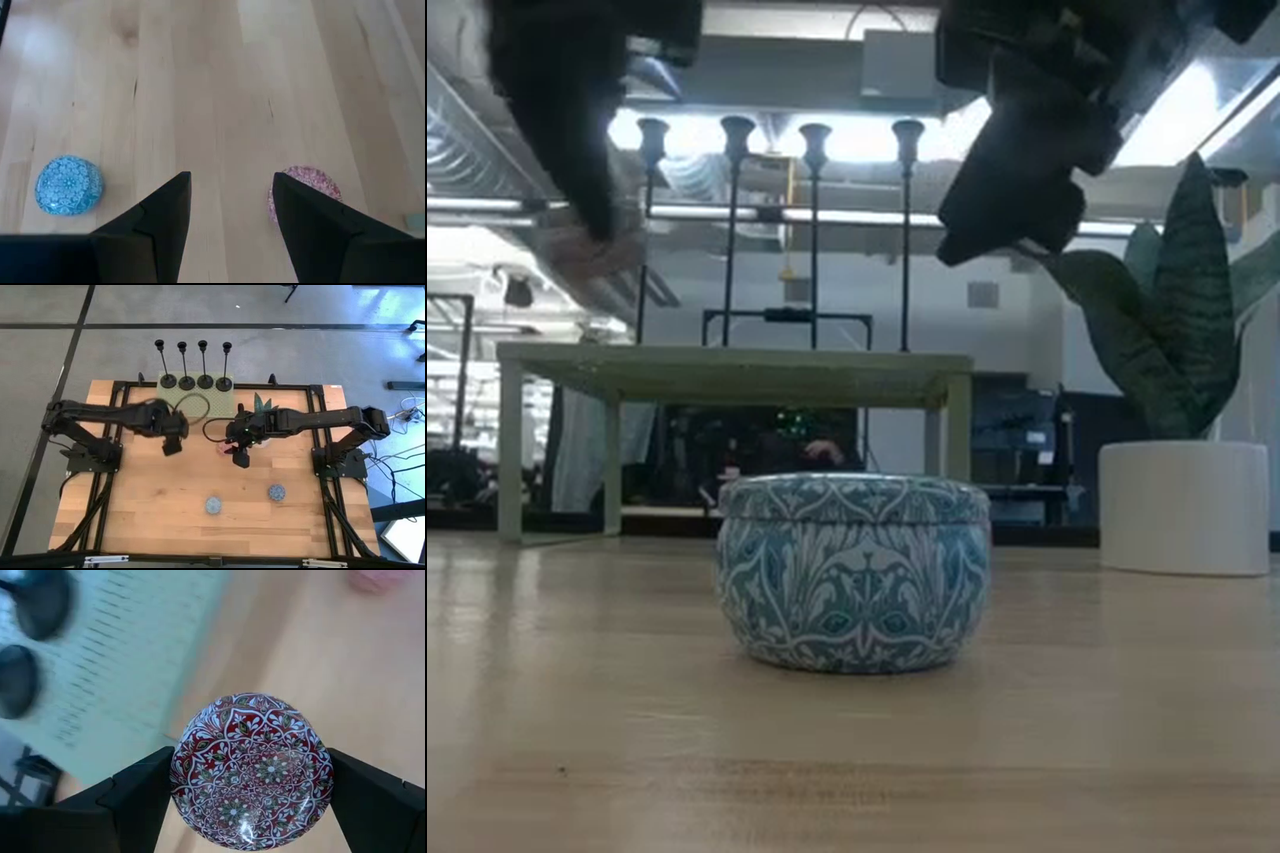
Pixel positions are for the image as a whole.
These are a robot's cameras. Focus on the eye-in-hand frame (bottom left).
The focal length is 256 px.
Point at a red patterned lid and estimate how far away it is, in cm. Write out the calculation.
Position in the image: (251, 770)
Opposite edges: (184, 820), (313, 729)
Apparent size = sqrt((313 - 184)**2 + (820 - 729)**2) = 158 px
Physical size ~ 5.9 cm
Distance = focal length * physical size / apparent size = 256 * 5.9 / 158 = 9.6 cm
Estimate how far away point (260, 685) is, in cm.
29.6
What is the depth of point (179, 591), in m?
0.17
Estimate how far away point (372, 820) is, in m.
0.07
